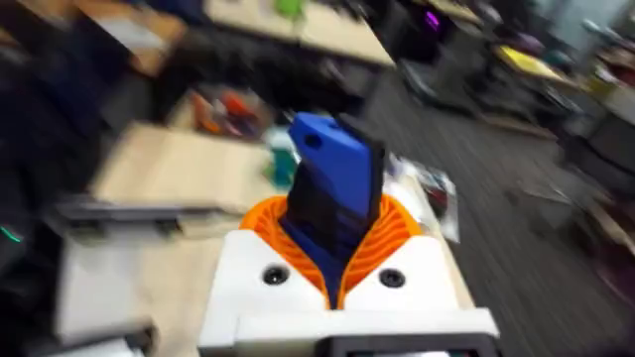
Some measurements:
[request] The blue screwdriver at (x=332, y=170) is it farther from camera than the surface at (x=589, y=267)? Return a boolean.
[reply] False
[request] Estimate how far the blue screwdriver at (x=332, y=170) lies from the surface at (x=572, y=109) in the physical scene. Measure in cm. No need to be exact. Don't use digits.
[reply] Four hundred fifty-seven centimetres.
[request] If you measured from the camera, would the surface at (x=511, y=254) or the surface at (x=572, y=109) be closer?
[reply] The surface at (x=511, y=254).
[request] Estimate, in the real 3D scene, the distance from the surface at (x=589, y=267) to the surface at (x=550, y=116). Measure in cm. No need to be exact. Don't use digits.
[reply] Two hundred twenty-one centimetres.
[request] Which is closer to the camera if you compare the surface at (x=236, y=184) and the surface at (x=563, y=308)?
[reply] The surface at (x=236, y=184).
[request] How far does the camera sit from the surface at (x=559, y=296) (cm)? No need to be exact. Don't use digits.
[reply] Two hundred centimetres.
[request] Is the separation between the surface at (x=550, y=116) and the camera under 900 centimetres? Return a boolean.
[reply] True
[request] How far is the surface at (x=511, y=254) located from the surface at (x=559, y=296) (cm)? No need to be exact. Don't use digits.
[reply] Thirty-one centimetres.
